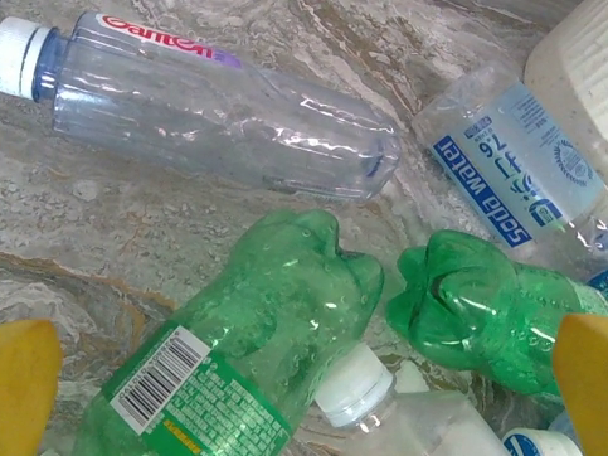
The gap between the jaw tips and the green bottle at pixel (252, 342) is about 7.6cm.
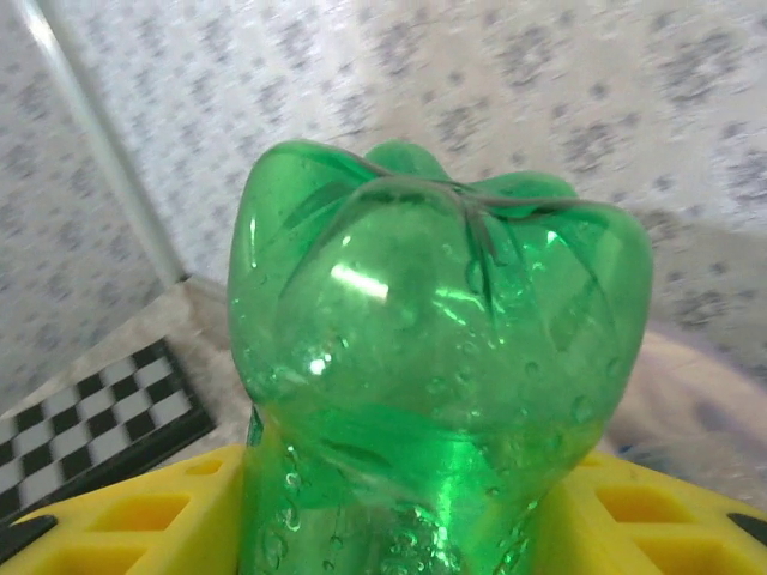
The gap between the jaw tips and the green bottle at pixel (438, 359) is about 4.3cm.
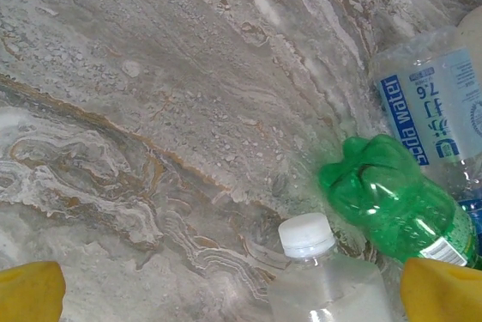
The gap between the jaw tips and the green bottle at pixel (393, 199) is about 14.7cm.
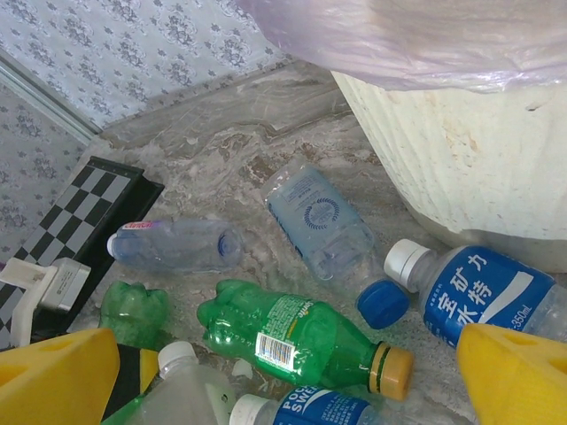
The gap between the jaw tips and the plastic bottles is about 13.7cm.
